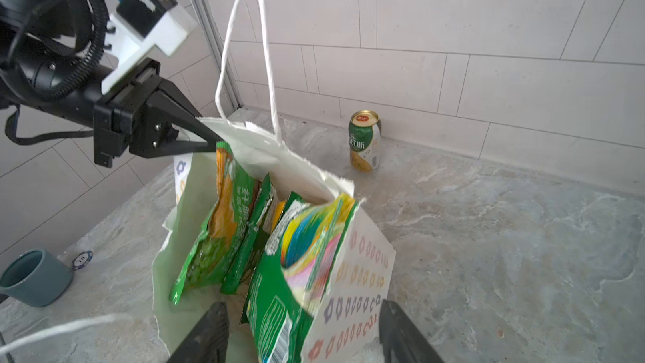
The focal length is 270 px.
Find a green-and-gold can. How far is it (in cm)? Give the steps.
Position in the image: (364, 140)
Opposite edges: (364, 110), (364, 172)
Size in the image = 172 - 110 = 62 px
Real size ~ 12.4 cm
Depth = focal length * real size / size in the image = 270 * 12.4 / 62 = 54.0 cm
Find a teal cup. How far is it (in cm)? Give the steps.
Position in the image: (36, 277)
Opposite edges: (11, 263), (62, 295)
Size in the image = sqrt((62 - 11)**2 + (295 - 263)**2) = 60 px
Real size ~ 10.6 cm
Depth = focal length * real size / size in the image = 270 * 10.6 / 60 = 47.7 cm
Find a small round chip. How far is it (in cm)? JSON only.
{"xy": [82, 259], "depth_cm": 56.4}
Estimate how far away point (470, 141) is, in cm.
57.0
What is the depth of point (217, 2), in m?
0.75
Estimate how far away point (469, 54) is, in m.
0.48
